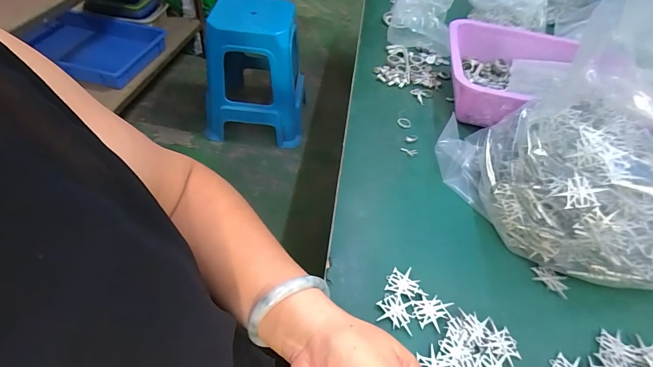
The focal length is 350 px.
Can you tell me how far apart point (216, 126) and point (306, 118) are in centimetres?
47.1

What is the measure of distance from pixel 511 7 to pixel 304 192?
0.868 meters

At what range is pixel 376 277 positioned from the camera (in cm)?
35.2

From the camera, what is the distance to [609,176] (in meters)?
0.341

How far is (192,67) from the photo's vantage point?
67.36 inches

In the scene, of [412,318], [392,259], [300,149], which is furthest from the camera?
[300,149]

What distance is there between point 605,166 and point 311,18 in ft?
7.327

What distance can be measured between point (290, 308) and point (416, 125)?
363mm

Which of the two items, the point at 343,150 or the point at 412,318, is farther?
the point at 343,150

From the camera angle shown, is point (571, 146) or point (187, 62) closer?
point (571, 146)

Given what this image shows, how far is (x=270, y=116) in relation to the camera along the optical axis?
1372 mm

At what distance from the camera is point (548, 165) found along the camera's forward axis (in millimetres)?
341

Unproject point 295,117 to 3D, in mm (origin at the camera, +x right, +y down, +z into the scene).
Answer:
(-128, -271, 1423)

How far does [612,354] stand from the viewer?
1.057ft

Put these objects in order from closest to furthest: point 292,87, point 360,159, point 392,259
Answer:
point 392,259 → point 360,159 → point 292,87

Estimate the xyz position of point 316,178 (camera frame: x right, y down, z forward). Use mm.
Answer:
(-38, -21, 1345)

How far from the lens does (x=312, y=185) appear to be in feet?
4.364

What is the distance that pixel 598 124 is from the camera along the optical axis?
37.5 cm

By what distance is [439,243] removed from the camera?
390 millimetres

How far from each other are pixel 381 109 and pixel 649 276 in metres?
0.371

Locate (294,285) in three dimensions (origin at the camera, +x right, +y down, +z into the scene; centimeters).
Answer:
(-2.3, 7.4, 24.8)

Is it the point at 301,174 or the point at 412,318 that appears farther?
the point at 301,174

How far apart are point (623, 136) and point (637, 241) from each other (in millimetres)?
119
